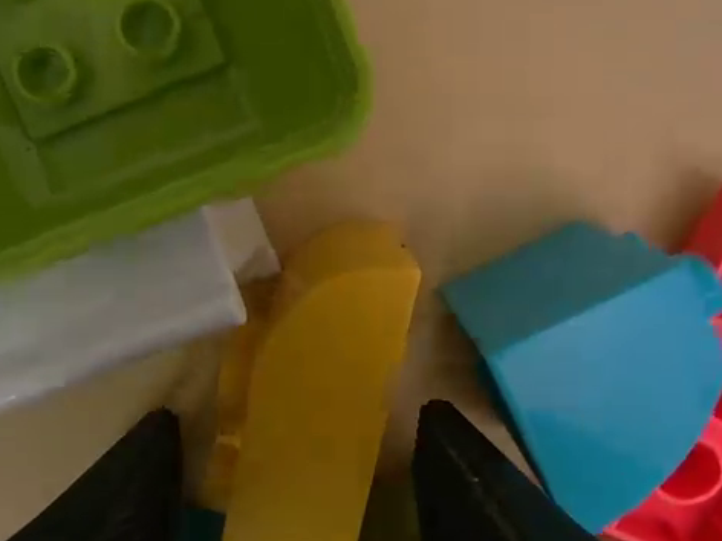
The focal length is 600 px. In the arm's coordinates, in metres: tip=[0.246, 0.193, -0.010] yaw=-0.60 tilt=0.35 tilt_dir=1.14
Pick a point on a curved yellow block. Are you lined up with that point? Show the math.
Curved yellow block: pixel (323, 384)
Where the gripper would land: (300, 437)
Error right in the image ≈ 0.004 m
Error up in the image ≈ 0.014 m
Image right, in the arm's axes = (cos(yaw), sin(yaw)) = (cos(-0.60), sin(-0.60)) = (0.825, -0.565)
Image up, in the arm's axes = (-sin(yaw), cos(yaw)) = (0.565, 0.825)
Move = error right * image right + error up * image up = 0.004 * (0.825, -0.565) + 0.014 * (0.565, 0.825) = (0.011, 0.009) m
Goal = tip + move = (0.246, 0.193) + (0.011, 0.009) = (0.257, 0.202) m
Length of the move = sqrt(0.011^2 + 0.009^2) = 0.014 m
Lined up (within 0.02 m)? 0.014 < 0.02, so yes
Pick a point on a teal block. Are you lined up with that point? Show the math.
Teal block: pixel (598, 361)
Where the gripper would land: (300, 437)
Error right in the image ≈ 0.041 m
Error up in the image ≈ 0.017 m
Image right, in the arm's axes = (cos(yaw), sin(yaw)) = (cos(-0.60), sin(-0.60)) = (0.825, -0.565)
Image up, in the arm's axes = (-sin(yaw), cos(yaw)) = (0.565, 0.825)
Move = error right * image right + error up * image up = 0.041 * (0.825, -0.565) + 0.017 * (0.565, 0.825) = (0.043, -0.009) m
Goal = tip + move = (0.246, 0.193) + (0.043, -0.009) = (0.289, 0.184) m
Length of the move = sqrt(0.043^2 + (-0.009)^2) = 0.044 m
Lined up (within 0.02 m)? 0.044 >= 0.02, so no
